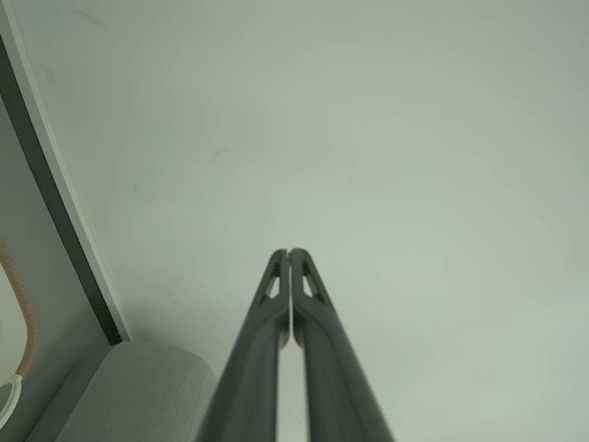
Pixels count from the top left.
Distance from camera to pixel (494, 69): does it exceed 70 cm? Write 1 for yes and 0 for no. 0
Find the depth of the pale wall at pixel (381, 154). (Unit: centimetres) ~55 cm.
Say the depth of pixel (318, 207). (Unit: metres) ~0.60 m.
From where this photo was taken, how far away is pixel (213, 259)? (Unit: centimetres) ~67 cm.
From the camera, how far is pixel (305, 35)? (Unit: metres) ~0.46 m.
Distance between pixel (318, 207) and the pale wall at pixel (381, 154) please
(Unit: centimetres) ~15 cm.
